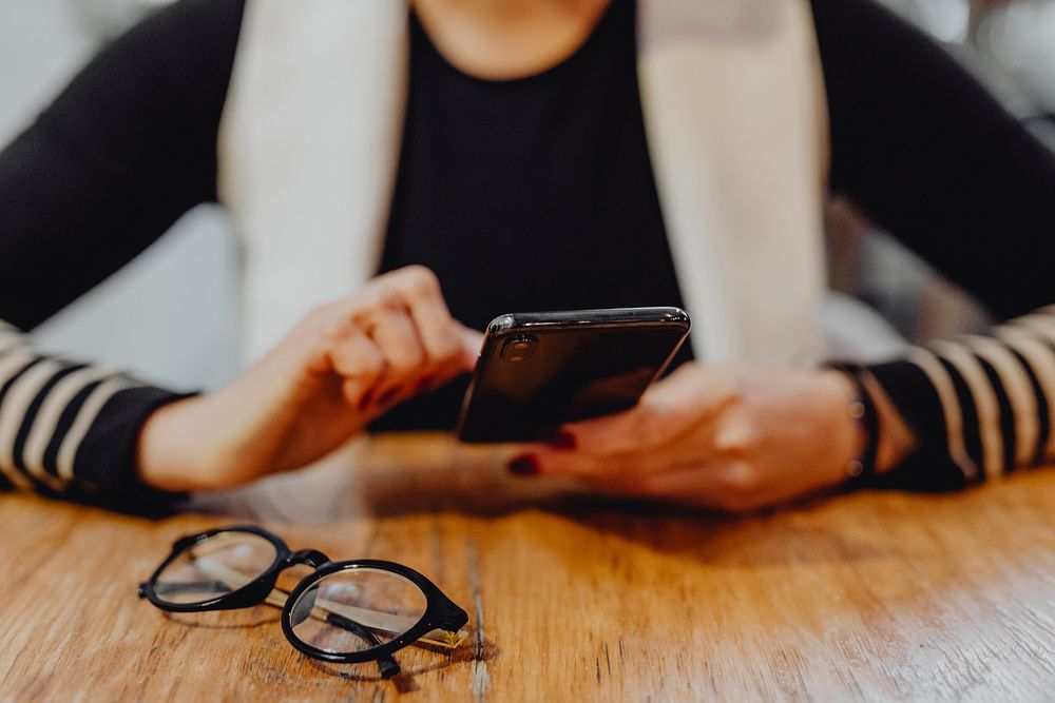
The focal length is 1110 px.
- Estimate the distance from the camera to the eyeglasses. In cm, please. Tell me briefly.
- Roughly 41.5cm.
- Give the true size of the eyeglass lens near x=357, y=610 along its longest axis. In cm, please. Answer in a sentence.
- I make the eyeglass lens near x=357, y=610 about 5.1cm.
